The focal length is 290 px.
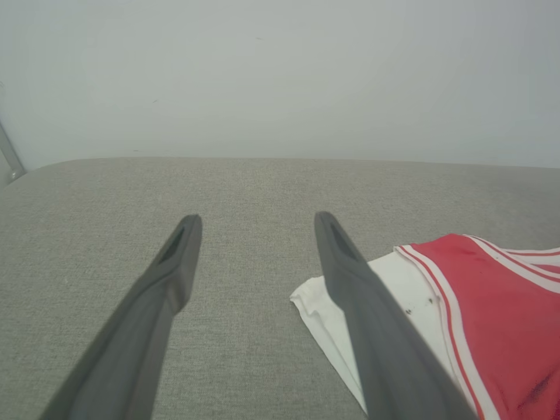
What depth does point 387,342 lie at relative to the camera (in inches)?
2.43

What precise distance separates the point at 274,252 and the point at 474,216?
0.836ft

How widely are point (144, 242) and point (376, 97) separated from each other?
512 mm

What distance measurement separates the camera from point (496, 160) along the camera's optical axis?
67.8cm

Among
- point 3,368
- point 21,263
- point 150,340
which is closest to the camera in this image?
point 150,340

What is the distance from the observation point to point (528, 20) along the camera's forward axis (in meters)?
0.504

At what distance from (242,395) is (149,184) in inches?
11.50

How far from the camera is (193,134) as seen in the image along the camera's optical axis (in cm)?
60.3

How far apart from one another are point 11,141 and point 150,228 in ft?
1.850

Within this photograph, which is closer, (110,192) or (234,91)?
(110,192)

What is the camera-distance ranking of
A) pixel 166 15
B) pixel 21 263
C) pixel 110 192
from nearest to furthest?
pixel 21 263
pixel 110 192
pixel 166 15

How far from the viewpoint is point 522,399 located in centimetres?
17.8

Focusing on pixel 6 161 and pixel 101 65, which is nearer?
pixel 101 65

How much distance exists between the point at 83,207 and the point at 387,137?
1.895ft

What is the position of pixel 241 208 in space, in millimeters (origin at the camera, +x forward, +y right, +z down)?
(339, -47, -2)

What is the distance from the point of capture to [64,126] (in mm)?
579

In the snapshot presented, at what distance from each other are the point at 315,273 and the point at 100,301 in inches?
7.35

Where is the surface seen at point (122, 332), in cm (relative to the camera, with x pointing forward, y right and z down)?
(6.3, -3.6, 2.8)

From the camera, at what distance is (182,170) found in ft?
1.409

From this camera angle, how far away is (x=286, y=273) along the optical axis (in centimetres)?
26.5

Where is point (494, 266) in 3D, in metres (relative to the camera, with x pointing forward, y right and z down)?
(0.267, 0.200, 0.053)

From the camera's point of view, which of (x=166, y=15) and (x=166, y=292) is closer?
(x=166, y=292)

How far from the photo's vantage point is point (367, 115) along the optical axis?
596mm
